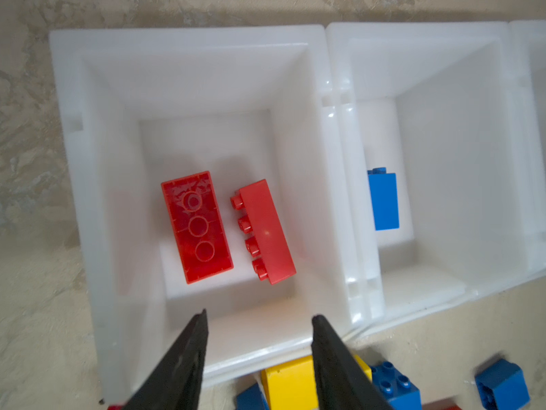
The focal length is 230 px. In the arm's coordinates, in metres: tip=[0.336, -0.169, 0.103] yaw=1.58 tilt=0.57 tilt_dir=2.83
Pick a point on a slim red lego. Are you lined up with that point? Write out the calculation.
Slim red lego: pixel (188, 194)
Where the gripper would land: (237, 278)
Offset right in the picture ≈ -0.034 m
Offset up in the picture ≈ 0.057 m
Picture right, in the arm's axes = (cos(yaw), sin(yaw)) = (cos(1.58), sin(1.58)) = (-0.009, 1.000)
Picture up, in the arm's axes = (-sin(yaw), cos(yaw)) = (-1.000, -0.009)
Move = offset right · picture right + offset up · picture up = -0.034 · (-0.009, 1.000) + 0.057 · (-1.000, -0.009) = (-0.057, -0.035) m
Goal = tip + move = (0.336, -0.169) + (-0.057, -0.035) = (0.279, -0.204) m
Distance to move = √((-0.057)² + (-0.035)²) = 0.067 m
Lined up (within 0.02 m)? 0.067 ≥ 0.02, so no
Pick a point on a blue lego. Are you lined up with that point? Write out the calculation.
Blue lego: pixel (500, 380)
Where the gripper would land: (237, 278)
Offset right in the picture ≈ 0.247 m
Offset up in the picture ≈ -0.101 m
Picture right, in the arm's axes = (cos(yaw), sin(yaw)) = (cos(1.58), sin(1.58)) = (-0.009, 1.000)
Picture up, in the arm's axes = (-sin(yaw), cos(yaw)) = (-1.000, -0.009)
Move = offset right · picture right + offset up · picture up = 0.247 · (-0.009, 1.000) + (-0.101) · (-1.000, -0.009) = (0.099, 0.248) m
Goal = tip + move = (0.336, -0.169) + (0.099, 0.248) = (0.435, 0.079) m
Distance to move = √(0.099² + 0.248²) = 0.267 m
Lined up (within 0.02 m)? 0.267 ≥ 0.02, so no
